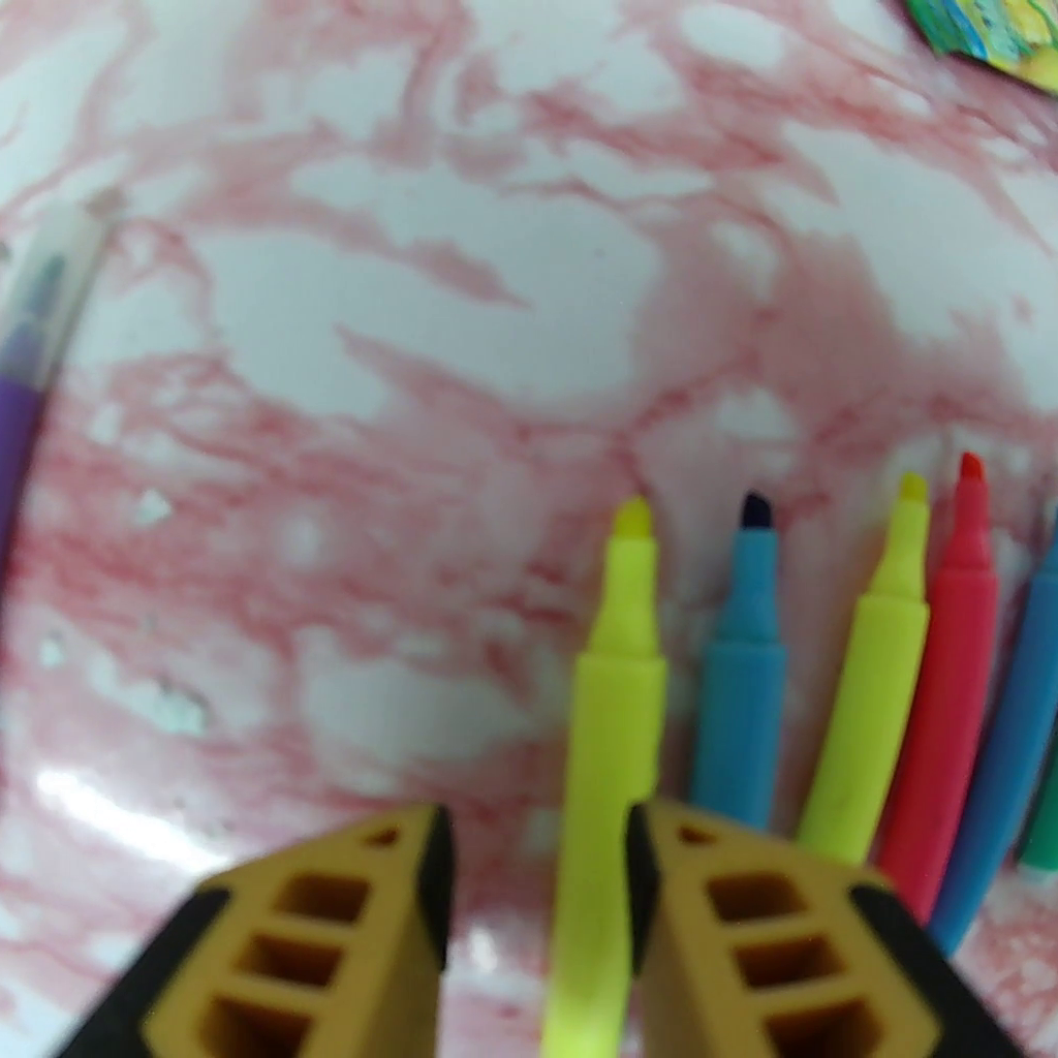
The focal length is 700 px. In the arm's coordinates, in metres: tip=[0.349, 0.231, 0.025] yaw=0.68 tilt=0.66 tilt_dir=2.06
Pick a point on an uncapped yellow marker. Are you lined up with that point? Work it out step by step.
Uncapped yellow marker: pixel (619, 662)
Going straight down, the gripper lands at: (533, 801)
Offset right in the picture ~ 0.013 m
Offset up in the picture ~ 0.026 m
Picture right, in the arm's axes = (cos(yaw), sin(yaw)) = (cos(0.68), sin(0.68)) = (0.778, 0.629)
Picture up, in the arm's axes = (-sin(yaw), cos(yaw)) = (-0.629, 0.778)
Move = offset right * picture right + offset up * picture up = 0.013 * (0.778, 0.629) + 0.026 * (-0.629, 0.778) = (-0.006, 0.028) m
New position = tip + move = (0.349, 0.231) + (-0.006, 0.028) = (0.343, 0.259) m
Distance to move = sqrt((-0.006)**2 + 0.028**2) = 0.029 m
Lined up (within 0.02 m)? 0.029 >= 0.02, so no
